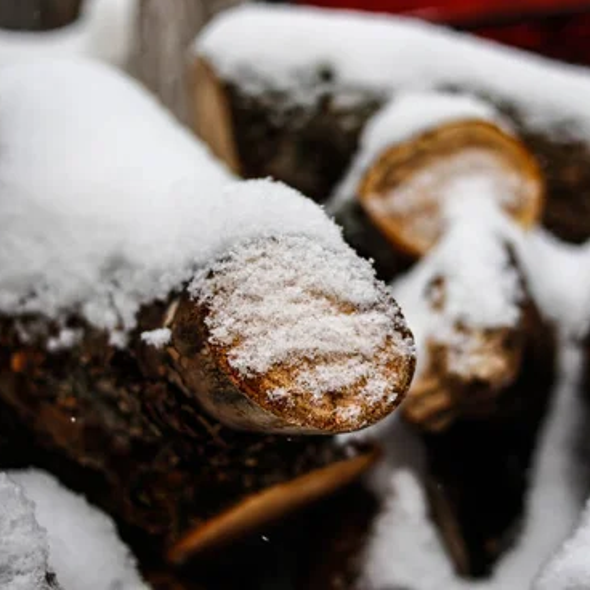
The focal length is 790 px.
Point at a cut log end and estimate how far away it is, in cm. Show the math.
Location: (292, 339)
Edges: (167, 319), (414, 364)
Span in the image = √((414 − 167)² + (364 − 319)²) = 251 px
Actual span ≈ 10.4 cm
Depth = focal length × actual span ÷ span in the image = 790 × 10.4 ÷ 251 = 32.7 cm
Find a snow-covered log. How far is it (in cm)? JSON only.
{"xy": [154, 310], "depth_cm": 38.4}
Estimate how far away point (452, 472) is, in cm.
49.5
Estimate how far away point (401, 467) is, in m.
0.500
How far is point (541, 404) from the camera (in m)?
0.518
